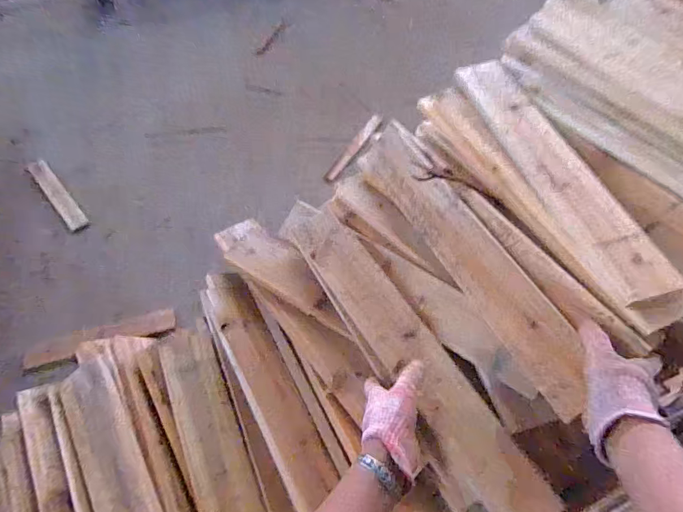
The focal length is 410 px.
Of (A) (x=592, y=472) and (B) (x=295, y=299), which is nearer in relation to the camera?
(A) (x=592, y=472)

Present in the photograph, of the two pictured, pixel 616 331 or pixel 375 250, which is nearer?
pixel 616 331

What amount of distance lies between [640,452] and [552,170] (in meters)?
0.402

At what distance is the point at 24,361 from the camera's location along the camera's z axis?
1.542 meters

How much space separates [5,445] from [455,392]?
75.0cm

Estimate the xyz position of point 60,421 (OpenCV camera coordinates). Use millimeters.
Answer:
(-453, 267, 662)

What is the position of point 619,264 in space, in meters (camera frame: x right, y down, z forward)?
(0.357, 0.011, 0.517)

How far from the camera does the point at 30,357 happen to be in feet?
5.074

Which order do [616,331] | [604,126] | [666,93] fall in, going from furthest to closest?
[604,126] > [666,93] > [616,331]

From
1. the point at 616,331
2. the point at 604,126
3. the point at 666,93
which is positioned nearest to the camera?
the point at 616,331

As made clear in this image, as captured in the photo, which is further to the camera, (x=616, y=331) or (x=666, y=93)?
(x=666, y=93)

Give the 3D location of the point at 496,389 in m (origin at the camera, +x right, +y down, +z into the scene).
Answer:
(0.222, 0.191, 0.578)

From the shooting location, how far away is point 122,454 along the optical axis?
2.042 feet

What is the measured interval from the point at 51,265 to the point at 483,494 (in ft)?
5.576

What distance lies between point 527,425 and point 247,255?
0.506 m

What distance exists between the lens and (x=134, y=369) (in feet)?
2.318

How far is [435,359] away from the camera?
0.597 m

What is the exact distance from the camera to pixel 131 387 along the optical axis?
27.03 inches

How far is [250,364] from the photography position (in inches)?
25.37

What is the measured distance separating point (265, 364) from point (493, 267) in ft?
1.247

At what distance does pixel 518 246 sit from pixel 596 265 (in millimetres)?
98

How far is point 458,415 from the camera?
57.8 cm

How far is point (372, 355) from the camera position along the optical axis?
0.613 metres
